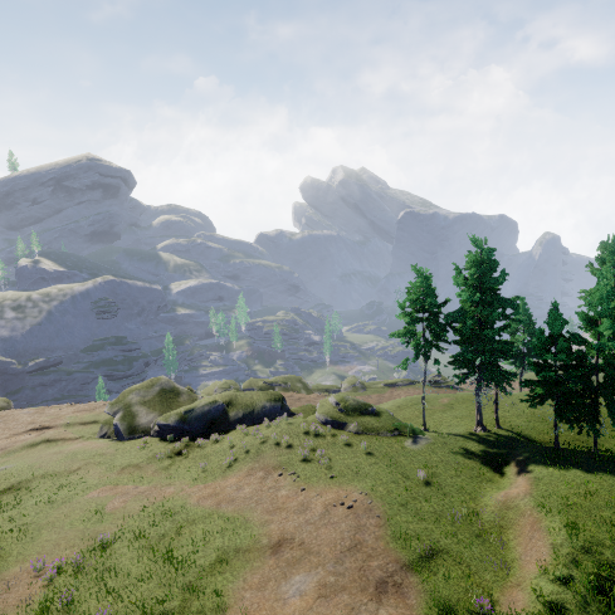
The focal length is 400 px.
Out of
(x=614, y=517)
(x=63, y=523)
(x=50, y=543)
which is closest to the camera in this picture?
(x=614, y=517)

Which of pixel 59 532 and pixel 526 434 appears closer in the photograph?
pixel 59 532

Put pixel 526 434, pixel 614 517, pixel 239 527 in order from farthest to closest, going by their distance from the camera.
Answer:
1. pixel 526 434
2. pixel 239 527
3. pixel 614 517

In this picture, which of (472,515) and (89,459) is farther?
(89,459)

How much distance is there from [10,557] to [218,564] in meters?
11.9

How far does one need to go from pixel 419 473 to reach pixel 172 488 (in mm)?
16324

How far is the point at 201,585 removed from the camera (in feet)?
57.3

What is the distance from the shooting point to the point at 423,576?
17377 mm

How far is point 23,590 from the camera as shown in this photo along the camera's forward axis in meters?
19.7

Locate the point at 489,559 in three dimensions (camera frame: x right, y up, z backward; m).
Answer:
(7.87, -10.79, -17.85)

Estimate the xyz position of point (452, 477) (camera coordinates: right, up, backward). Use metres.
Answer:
(8.35, -9.73, -23.59)

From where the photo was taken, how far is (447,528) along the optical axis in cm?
1973

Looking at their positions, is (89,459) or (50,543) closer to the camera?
(50,543)

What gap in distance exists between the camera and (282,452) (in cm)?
2873

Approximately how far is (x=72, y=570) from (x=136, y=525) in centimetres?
400

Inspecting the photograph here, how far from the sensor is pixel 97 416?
5550 cm

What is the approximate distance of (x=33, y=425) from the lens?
5341cm

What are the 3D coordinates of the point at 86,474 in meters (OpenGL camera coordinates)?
(-17.38, -13.14, -33.17)

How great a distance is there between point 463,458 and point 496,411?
5949 mm

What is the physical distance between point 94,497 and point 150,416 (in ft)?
41.7

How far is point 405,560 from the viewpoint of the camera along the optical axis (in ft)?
59.5

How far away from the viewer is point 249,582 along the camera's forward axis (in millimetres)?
17893

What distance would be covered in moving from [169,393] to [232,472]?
17825 millimetres
